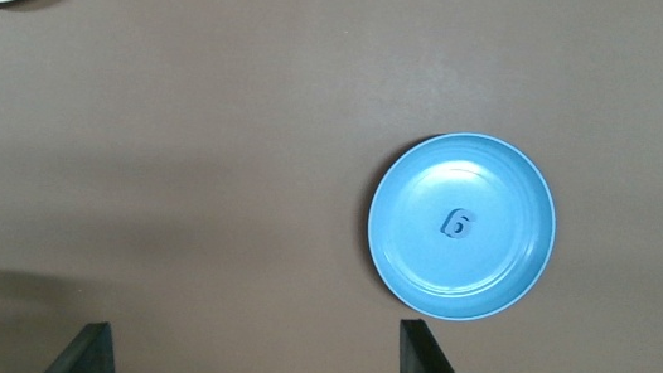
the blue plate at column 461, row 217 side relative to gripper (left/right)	Right.
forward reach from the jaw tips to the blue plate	13.8 inches.
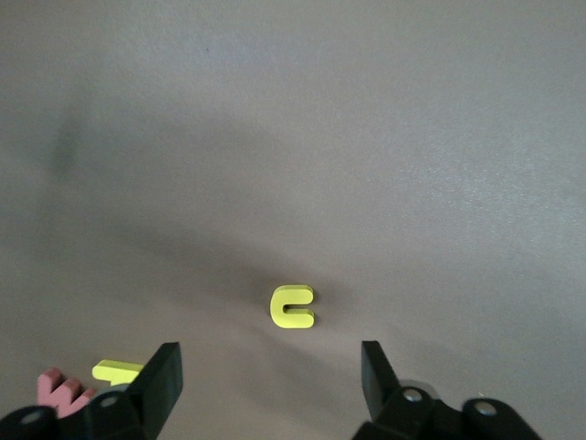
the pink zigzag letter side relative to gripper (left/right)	Left.
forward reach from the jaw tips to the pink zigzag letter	2.0 inches.
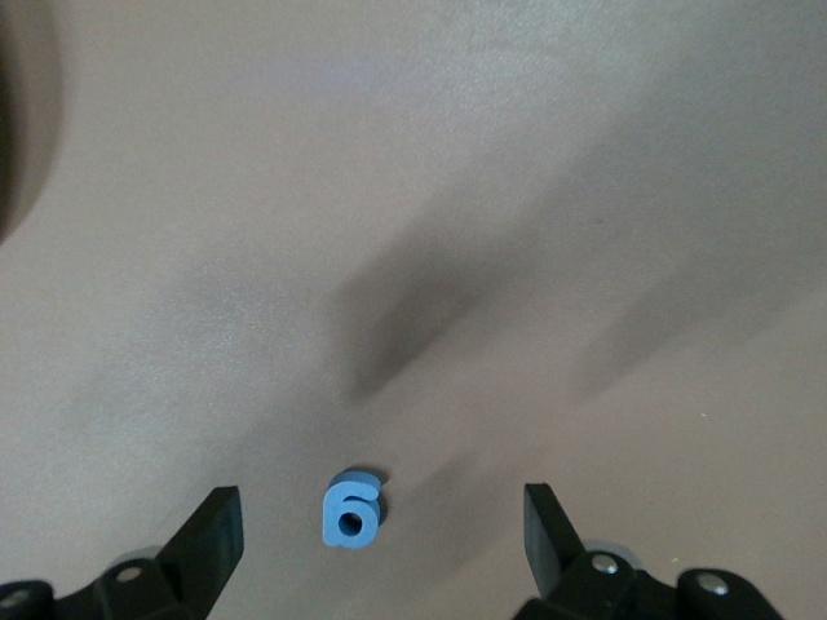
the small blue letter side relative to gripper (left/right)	Left.
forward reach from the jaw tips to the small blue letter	1.8 inches.
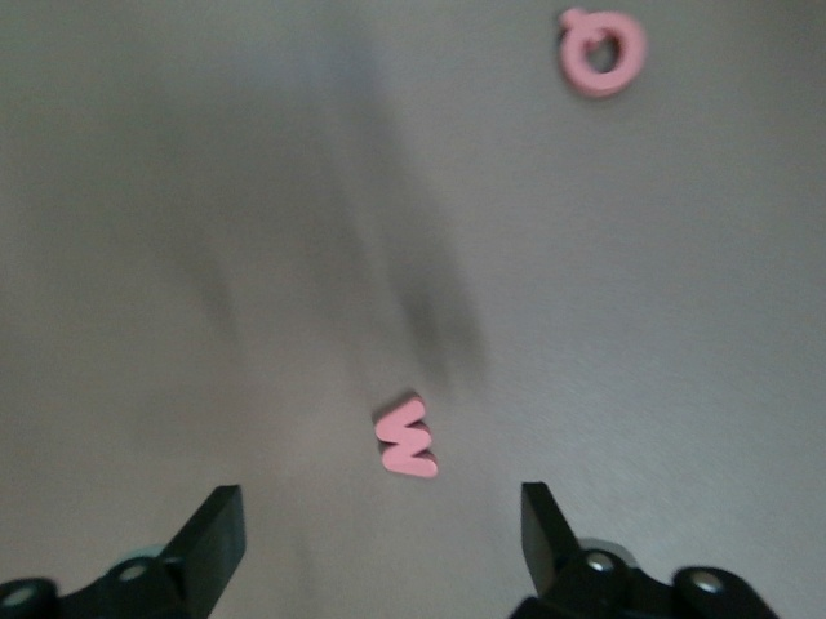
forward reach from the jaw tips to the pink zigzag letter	2.5 inches.
